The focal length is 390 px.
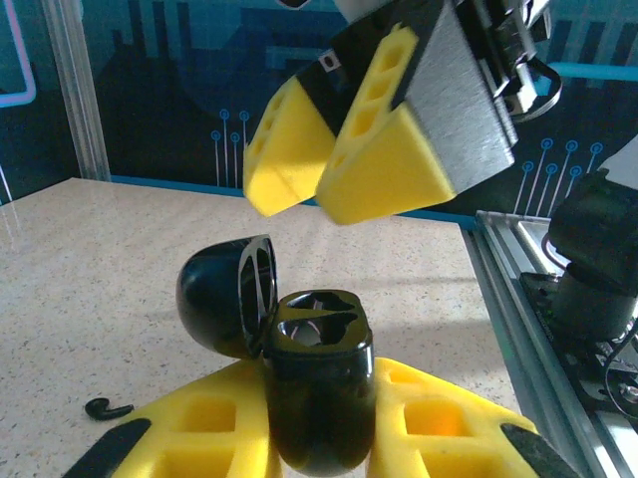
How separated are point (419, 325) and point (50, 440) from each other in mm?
313

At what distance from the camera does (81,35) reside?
660 millimetres

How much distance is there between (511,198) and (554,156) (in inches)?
3.50

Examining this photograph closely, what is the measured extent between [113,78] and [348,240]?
0.523m

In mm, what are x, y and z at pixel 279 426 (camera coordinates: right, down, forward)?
(-7, 32, 66)

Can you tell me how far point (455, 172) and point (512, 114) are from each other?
0.191ft

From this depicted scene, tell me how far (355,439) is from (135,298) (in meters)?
0.393

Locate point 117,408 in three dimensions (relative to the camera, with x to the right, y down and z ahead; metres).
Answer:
(-0.146, 0.123, 0.278)

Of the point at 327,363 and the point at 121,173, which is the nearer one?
the point at 327,363

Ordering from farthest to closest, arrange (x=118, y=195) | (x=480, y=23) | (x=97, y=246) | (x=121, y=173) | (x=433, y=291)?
(x=121, y=173) > (x=118, y=195) > (x=97, y=246) > (x=433, y=291) > (x=480, y=23)

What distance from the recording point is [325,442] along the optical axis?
64 mm

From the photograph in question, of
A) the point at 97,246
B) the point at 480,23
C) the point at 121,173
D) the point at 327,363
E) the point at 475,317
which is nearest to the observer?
the point at 327,363

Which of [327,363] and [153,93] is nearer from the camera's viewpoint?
[327,363]

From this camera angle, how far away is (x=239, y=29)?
0.620 m

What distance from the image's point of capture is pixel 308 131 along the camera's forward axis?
7.18 inches

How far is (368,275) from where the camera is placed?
47.0cm

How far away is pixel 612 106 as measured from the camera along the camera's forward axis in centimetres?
56.8

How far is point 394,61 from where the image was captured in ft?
0.411

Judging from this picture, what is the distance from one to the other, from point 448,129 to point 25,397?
0.344m

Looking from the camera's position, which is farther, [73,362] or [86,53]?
[86,53]

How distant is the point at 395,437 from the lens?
0.058 metres

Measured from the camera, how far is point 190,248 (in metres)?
0.506

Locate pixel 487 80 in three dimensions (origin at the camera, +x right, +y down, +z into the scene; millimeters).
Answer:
(59, -56, 135)
